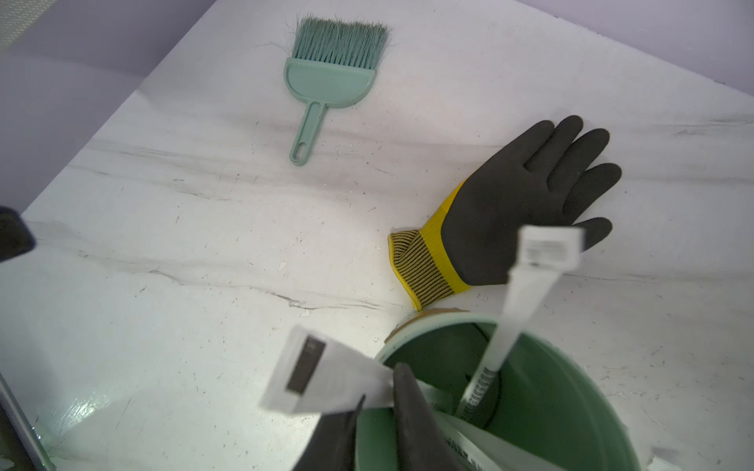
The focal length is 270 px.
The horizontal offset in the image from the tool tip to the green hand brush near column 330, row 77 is 5.5 cm to the left.
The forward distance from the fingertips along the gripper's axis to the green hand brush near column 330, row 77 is 31.3 cm.
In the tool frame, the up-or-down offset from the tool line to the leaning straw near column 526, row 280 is 3.9 cm up.
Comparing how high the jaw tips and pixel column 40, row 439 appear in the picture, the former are higher.
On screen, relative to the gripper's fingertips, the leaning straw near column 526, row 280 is higher.
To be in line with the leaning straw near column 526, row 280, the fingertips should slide 4.6 cm to the right.
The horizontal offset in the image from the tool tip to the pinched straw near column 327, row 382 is 1.1 cm to the left.
